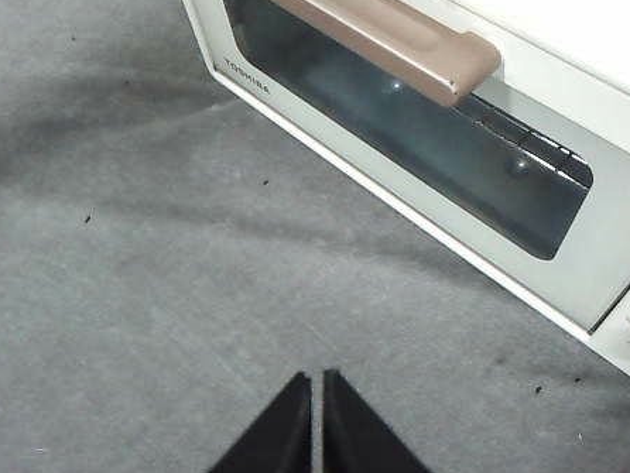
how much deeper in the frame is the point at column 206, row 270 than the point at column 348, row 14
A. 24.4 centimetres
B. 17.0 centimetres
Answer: B. 17.0 centimetres
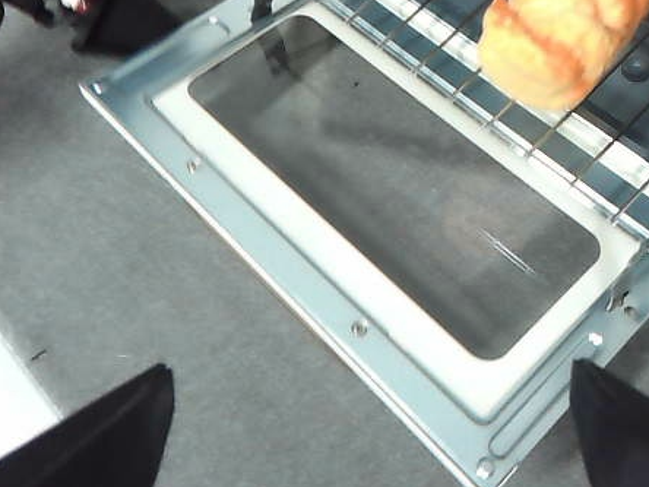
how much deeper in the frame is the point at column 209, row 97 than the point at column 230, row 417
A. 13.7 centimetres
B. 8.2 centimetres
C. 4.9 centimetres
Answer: B. 8.2 centimetres
